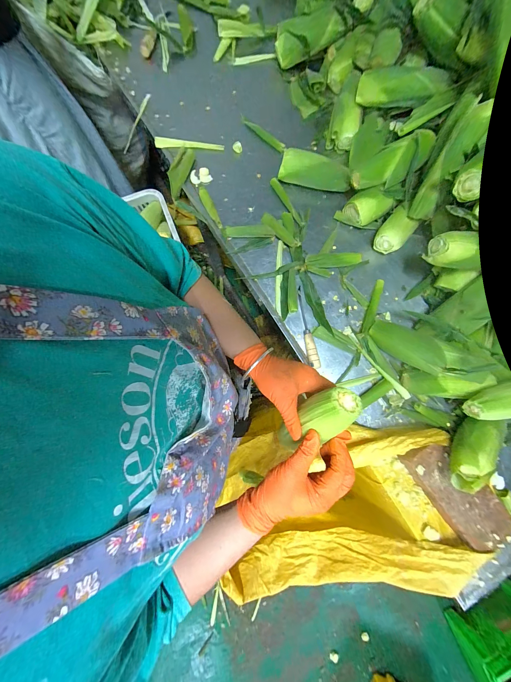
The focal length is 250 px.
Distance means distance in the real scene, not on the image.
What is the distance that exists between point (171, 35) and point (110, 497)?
3.870 ft

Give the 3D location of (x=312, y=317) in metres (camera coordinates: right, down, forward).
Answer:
(0.141, -0.058, 0.611)

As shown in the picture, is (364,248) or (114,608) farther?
(364,248)

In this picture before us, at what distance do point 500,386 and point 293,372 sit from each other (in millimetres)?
492

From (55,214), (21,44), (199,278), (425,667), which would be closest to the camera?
(55,214)

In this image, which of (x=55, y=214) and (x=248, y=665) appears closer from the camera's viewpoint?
(x=55, y=214)

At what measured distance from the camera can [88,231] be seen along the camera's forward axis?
190mm

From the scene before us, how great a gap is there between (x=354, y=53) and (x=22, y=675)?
43.53 inches

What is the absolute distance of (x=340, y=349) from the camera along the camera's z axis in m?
0.619

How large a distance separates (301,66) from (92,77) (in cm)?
63.6

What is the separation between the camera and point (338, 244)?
672 mm

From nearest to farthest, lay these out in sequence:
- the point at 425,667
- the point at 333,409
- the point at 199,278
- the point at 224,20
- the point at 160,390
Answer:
the point at 160,390 → the point at 333,409 → the point at 199,278 → the point at 224,20 → the point at 425,667

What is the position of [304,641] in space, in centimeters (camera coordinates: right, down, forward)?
(23.0, 140.4, 116.0)

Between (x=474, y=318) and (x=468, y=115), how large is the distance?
15.36 inches

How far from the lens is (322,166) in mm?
639

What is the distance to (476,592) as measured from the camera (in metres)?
0.531

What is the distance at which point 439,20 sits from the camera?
1.608 ft

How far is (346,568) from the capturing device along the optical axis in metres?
0.611

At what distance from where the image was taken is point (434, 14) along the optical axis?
19.13 inches

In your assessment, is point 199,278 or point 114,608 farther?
point 199,278

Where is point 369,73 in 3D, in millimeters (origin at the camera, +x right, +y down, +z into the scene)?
(275, -645, 600)

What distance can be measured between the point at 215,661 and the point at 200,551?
1498 millimetres

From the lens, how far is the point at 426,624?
118.5 cm
